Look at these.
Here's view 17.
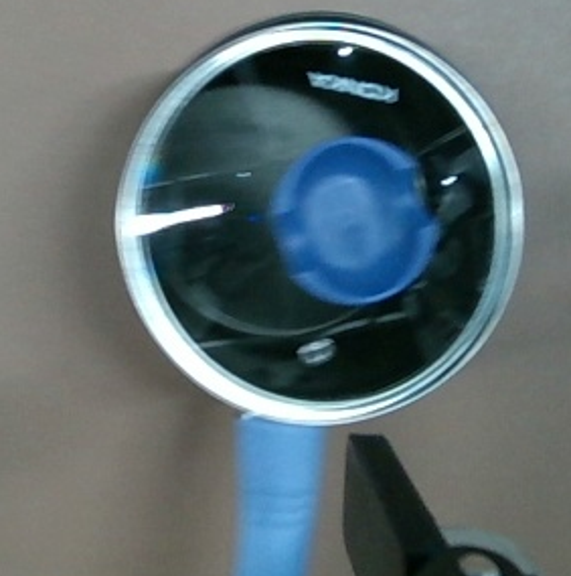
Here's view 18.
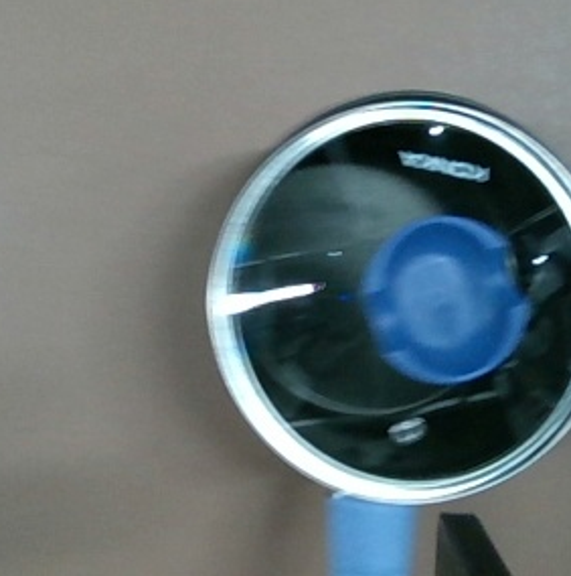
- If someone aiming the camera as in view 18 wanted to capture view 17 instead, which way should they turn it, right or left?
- right
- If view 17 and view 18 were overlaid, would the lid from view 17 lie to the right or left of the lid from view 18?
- left
